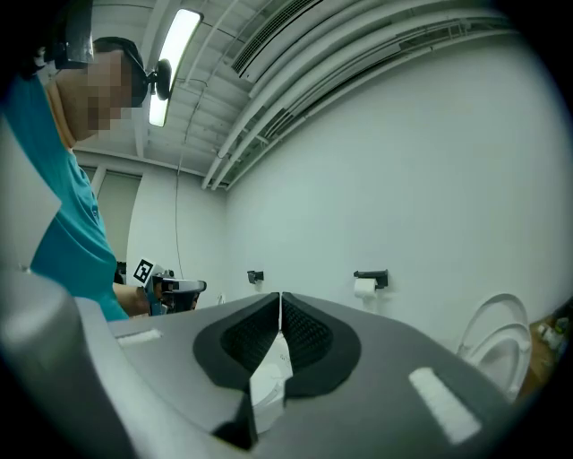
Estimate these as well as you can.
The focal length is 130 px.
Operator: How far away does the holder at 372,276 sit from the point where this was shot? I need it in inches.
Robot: The depth is 23.2 in.
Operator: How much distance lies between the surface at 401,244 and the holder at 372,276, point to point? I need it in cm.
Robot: About 23.1 cm apart.
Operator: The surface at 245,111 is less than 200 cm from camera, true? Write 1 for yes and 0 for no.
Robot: 1
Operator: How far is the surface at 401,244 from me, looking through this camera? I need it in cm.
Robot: Approximately 57.5 cm.
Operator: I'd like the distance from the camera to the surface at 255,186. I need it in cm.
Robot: Maybe 173.0 cm.
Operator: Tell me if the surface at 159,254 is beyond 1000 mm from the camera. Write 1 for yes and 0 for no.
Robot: 1
